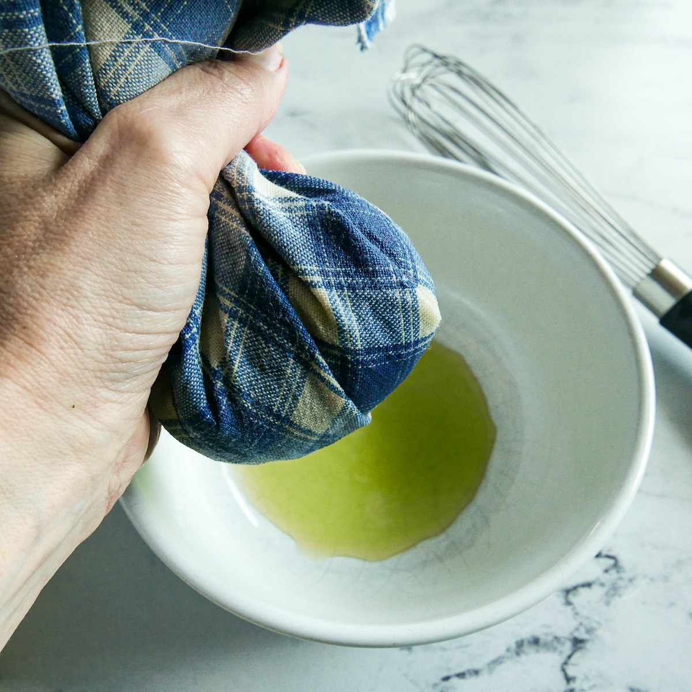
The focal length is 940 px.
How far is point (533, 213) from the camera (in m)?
0.380
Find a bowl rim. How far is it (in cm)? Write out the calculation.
Location: (477, 613)
Opposite edges: (282, 630), (619, 281)
Span in the image = √((619 - 282)² + (630 - 281)²) = 485 px
Physical span ≈ 16.1 cm
Depth = focal length × physical span / span in the image = 940 × 16.1 / 485 = 31.2 cm
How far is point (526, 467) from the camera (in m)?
0.380
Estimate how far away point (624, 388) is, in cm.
34.7
